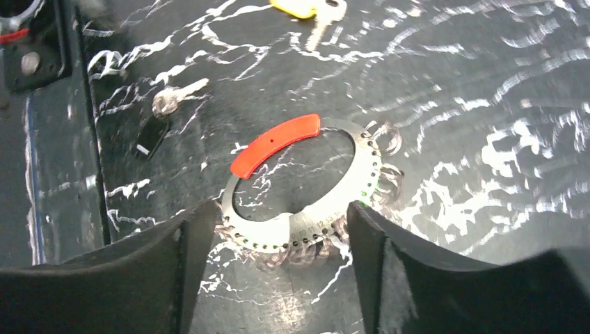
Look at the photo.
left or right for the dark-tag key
left
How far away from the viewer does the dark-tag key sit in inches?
10.6 inches
